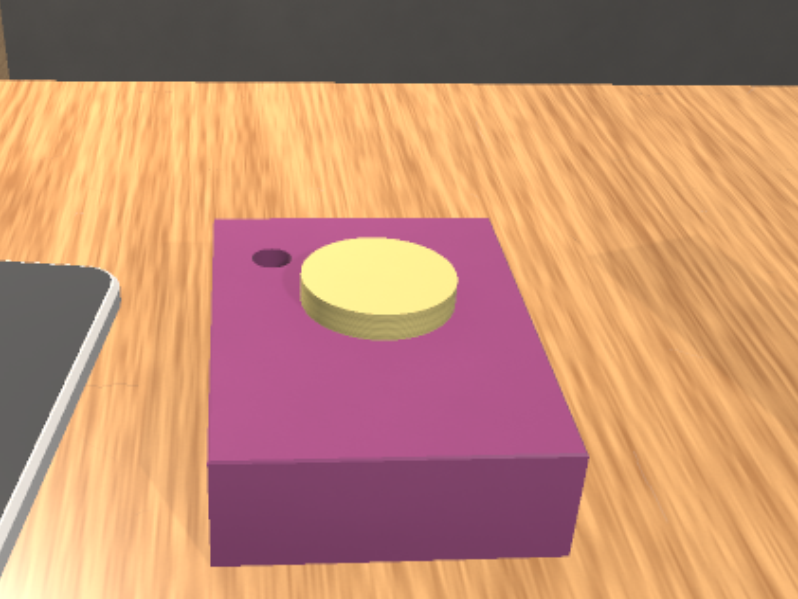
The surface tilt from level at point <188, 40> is 90°.
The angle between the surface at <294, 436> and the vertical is 90°.
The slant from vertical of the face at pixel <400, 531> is 0°.
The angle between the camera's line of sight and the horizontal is 30°.
